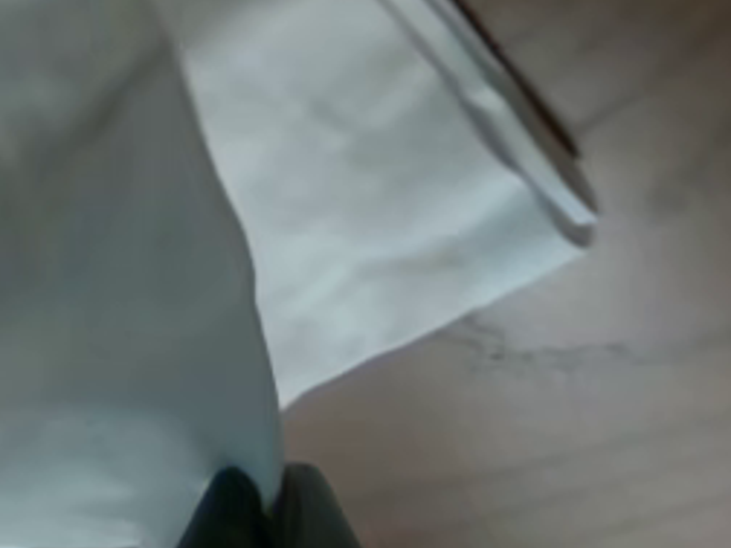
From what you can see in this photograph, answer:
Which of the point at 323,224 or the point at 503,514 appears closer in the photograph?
the point at 323,224

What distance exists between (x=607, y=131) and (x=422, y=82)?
36 millimetres

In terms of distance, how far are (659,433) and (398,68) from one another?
0.367 ft

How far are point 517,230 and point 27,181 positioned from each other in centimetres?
9.5

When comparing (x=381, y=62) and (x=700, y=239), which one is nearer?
(x=381, y=62)

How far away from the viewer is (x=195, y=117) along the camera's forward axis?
0.17 m

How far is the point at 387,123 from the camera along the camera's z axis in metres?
0.17

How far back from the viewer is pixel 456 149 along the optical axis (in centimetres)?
17.7

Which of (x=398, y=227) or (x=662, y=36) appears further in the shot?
(x=398, y=227)

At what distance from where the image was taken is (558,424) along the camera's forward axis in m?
0.22

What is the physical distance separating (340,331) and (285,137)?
49mm

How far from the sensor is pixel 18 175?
0.550 feet

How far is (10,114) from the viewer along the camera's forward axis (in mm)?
161

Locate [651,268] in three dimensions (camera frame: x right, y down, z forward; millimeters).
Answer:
(57, -2, 197)

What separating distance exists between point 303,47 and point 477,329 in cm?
7.5

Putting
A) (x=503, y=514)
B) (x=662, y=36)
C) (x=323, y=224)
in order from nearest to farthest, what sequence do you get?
(x=662, y=36) < (x=323, y=224) < (x=503, y=514)

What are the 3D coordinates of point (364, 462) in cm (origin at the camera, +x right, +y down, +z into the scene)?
(-0.1, 4.5, 23.1)

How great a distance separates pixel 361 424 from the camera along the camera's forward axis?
0.22m

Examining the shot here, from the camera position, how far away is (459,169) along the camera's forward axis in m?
0.18

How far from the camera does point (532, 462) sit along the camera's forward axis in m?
0.23

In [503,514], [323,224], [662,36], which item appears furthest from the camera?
[503,514]

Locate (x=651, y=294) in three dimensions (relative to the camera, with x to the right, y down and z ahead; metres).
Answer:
(0.058, 0.004, 0.201)

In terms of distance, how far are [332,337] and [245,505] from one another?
0.12 m
